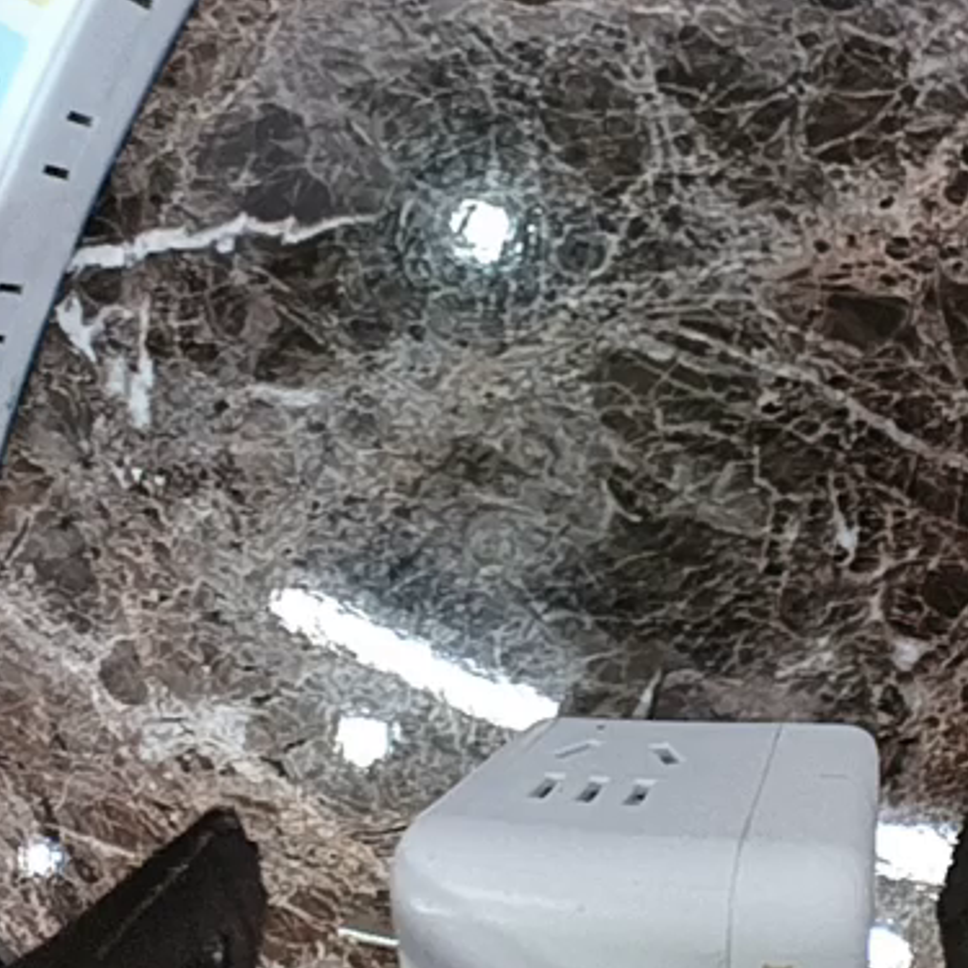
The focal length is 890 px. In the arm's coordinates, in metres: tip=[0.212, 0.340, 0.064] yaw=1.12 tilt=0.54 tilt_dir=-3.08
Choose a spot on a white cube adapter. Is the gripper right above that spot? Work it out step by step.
White cube adapter: at (641, 881)
Where the gripper would land: (606, 874)
Gap right in the image ≈ 0.006 m
Gap up in the image ≈ 0.002 m
Image right, in the arm's axes = (cos(yaw), sin(yaw)) = (cos(1.12), sin(1.12)) = (0.436, 0.900)
Image up, in the arm's axes = (-sin(yaw), cos(yaw)) = (-0.900, 0.436)
Move = gap right × image right + gap up × image up = 0.006 × (0.436, 0.900) + 0.002 × (-0.900, 0.436) = (0.001, 0.006) m
Target = tip + move = (0.212, 0.340) + (0.001, 0.006) = (0.213, 0.346) m
Length of the move = √(0.001² + 0.006²) = 0.006 m
Lined up (within 0.02 m)? 0.006 < 0.02, so yes
